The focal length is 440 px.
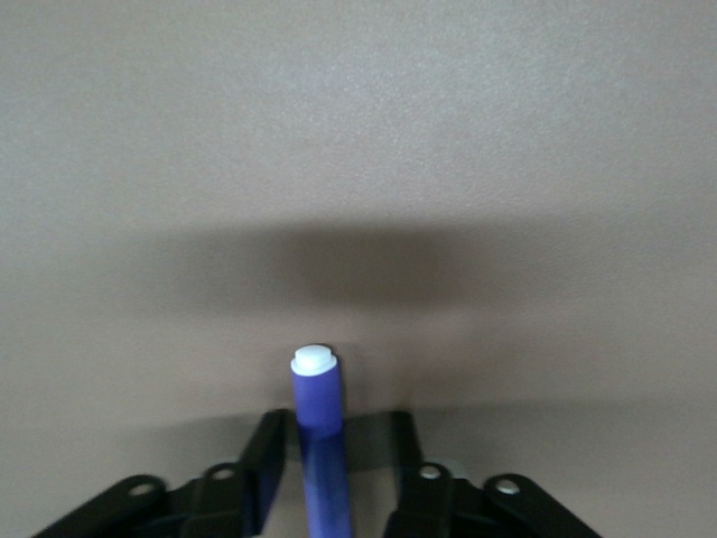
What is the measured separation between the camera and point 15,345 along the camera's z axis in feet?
0.505

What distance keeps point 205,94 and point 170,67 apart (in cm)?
1.3

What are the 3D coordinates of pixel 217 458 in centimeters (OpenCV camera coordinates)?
(-5.3, 6.8, 16.0)

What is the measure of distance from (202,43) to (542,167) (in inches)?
4.32

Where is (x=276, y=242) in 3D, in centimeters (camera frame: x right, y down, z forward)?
(-2.8, -1.0, 14.1)

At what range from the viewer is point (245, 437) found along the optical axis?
157 mm

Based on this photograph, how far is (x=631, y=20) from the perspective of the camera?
0.122 meters

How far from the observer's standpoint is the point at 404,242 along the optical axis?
5.48 inches

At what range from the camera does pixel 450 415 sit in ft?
0.495

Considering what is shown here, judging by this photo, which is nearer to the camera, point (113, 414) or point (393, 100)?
point (393, 100)

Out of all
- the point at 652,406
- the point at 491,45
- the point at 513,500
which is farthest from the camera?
the point at 652,406

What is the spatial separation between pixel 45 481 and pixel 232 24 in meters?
0.179

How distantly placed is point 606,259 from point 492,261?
3.6cm

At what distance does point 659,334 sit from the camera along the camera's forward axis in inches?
5.57

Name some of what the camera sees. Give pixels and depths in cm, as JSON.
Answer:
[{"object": "dark purple pen", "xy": [320, 432], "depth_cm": 14.4}]

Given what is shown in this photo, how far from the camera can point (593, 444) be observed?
151 millimetres

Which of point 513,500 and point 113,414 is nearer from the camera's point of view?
point 513,500

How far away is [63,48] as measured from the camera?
0.132 m
